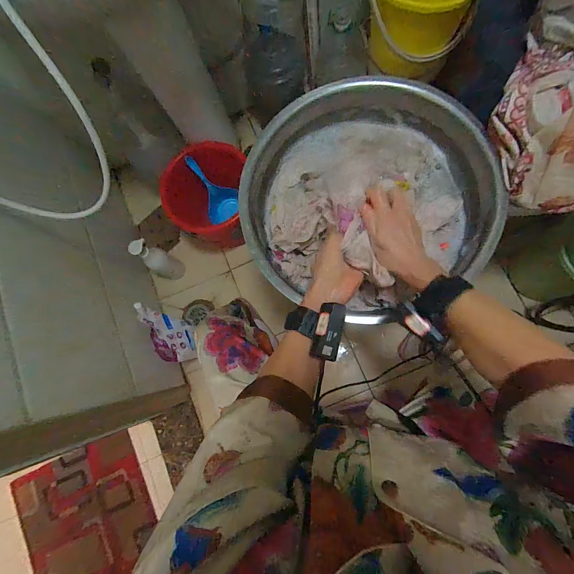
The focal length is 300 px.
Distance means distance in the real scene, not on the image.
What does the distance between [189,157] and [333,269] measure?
0.819 m

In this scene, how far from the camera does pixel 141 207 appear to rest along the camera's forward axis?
1.185 metres

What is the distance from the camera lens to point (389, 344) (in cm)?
104.9

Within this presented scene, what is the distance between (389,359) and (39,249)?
1074 millimetres

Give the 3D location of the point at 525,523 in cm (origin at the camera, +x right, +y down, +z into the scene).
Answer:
(18.1, 18.0, 20.3)

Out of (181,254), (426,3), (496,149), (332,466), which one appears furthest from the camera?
(181,254)

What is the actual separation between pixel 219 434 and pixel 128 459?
3.686 ft

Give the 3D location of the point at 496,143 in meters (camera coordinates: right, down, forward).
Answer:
(0.362, -0.242, 0.508)

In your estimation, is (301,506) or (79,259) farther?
(79,259)

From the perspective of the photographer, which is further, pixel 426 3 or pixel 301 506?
pixel 426 3

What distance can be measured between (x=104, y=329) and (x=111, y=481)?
0.695 meters

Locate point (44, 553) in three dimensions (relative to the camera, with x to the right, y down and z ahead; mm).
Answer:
(-847, 944, 1015)

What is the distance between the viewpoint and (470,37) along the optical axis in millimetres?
814

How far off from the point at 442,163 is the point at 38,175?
103.1cm

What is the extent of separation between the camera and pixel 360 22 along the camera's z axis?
0.977 m

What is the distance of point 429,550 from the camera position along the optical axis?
0.627ft

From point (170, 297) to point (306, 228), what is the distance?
32.10 inches

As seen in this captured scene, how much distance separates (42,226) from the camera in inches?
29.46

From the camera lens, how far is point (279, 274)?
1.826 ft

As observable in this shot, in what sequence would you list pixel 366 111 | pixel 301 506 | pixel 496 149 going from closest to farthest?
pixel 301 506
pixel 496 149
pixel 366 111

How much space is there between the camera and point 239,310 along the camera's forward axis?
0.813 m

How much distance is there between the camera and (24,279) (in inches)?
25.41

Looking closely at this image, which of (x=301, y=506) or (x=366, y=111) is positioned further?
(x=366, y=111)
